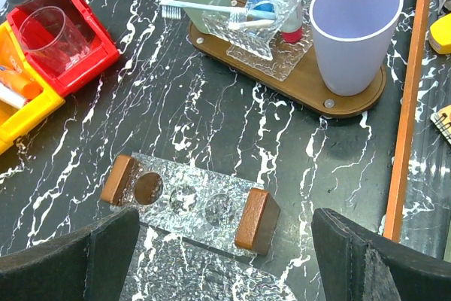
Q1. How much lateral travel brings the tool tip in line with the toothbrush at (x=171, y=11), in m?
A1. left by 0.060 m

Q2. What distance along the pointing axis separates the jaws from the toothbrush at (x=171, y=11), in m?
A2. 0.246 m

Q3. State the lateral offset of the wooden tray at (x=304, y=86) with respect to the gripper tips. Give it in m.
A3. right by 0.091 m

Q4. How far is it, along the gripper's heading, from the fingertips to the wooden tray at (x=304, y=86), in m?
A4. 0.239 m

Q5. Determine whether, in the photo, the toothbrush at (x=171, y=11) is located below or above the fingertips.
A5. above

